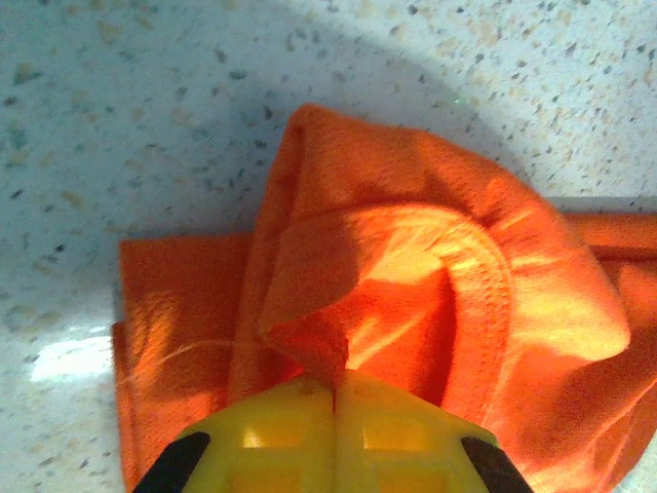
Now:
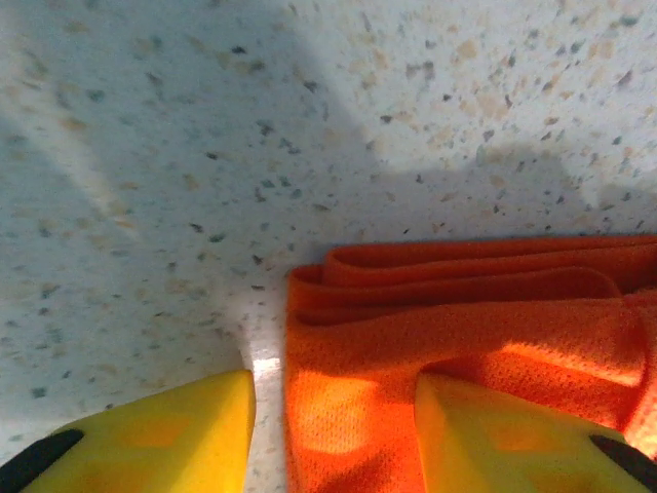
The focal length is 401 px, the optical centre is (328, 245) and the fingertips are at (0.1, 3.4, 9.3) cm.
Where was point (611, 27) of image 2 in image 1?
[573, 1]
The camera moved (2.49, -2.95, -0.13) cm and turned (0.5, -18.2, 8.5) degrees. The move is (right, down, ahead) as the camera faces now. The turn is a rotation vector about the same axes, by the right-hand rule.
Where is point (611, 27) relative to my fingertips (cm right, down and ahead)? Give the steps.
Match in image 1: (573, 1)
Lens distortion: small
With the camera's turn undone = (573, 1) rotated by (-0.5, 18.2, -8.5) degrees = (738, -118)
Parallax in y = -118 - 27 = -145 px
Pixels from centre = -118 - 245 = -363 px
Depth = (focal length * move down - pixels from centre * move ahead) / parallax = (401 * (-2.95) - (-363) * (-0.13)) / (-145) = (-1182.95 - 47.19) / (-145) = -1230.14 / (-145) = 8.5 cm
Right of the camera = (x - centre x) * depth / focal length = (611 - 328) * 8.5 / 401 = 6.0 cm
Down from the camera = (y - centre y) * depth / focal length = (27 - 245) * 8.5 / 401 = -4.6 cm
From the fingertips = (right, down, depth) - fingertips = (6.0, -4.6, 8.5) - (0.1, 3.4, 9.3) = (5.9, -8.0, -0.8) cm
If I closed now, would that point be between the fingertips? no
